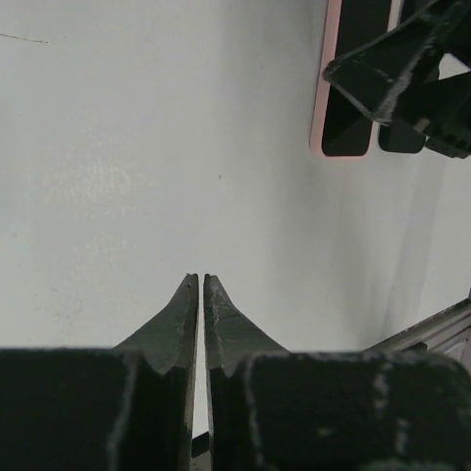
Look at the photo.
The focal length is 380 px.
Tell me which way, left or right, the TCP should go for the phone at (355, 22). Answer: Right, as far as I can tell.
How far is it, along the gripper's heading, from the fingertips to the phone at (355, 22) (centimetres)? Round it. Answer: 25 centimetres ahead.
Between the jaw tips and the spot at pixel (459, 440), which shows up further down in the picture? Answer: The spot at pixel (459, 440) is further down in the picture.
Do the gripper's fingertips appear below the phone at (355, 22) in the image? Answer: Yes.
